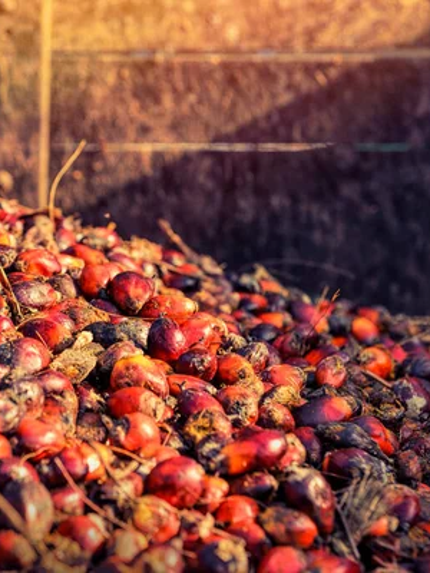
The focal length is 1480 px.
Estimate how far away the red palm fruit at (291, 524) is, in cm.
81.3
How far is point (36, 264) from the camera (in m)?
1.000
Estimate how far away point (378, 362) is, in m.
1.058
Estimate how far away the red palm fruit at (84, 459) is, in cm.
82.4
